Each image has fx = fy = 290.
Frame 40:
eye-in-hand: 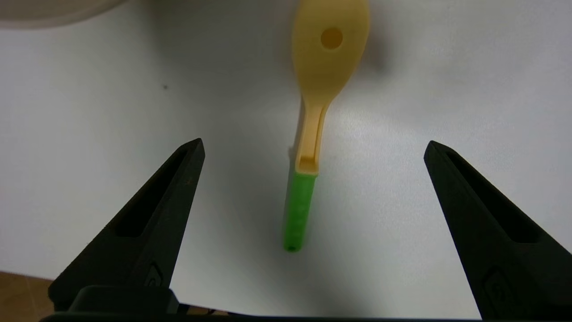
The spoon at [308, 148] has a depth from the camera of 176 mm.
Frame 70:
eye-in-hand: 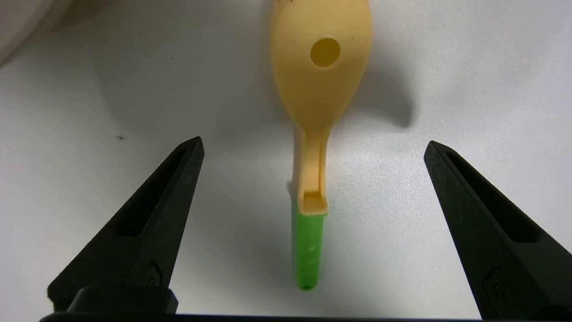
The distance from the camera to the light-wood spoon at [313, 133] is 126 mm.
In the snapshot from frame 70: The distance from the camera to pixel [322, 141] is 131 mm.
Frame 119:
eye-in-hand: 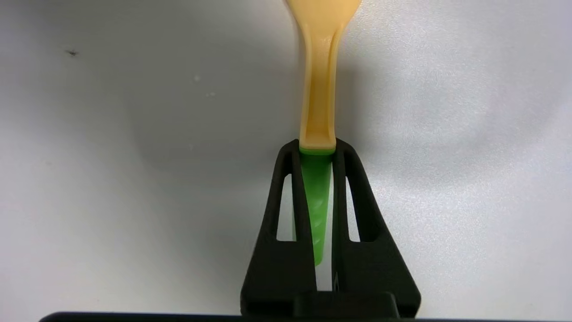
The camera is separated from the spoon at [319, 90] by 117 mm.
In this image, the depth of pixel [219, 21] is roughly 109 mm.
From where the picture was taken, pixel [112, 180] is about 137 mm away.
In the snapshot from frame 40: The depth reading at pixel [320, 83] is 142 mm.
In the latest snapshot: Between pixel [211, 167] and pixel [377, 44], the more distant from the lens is pixel [211, 167].
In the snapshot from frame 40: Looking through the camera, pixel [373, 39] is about 152 mm away.
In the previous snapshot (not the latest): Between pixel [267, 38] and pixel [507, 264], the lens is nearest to pixel [507, 264].
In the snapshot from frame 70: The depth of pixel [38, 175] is 139 mm.
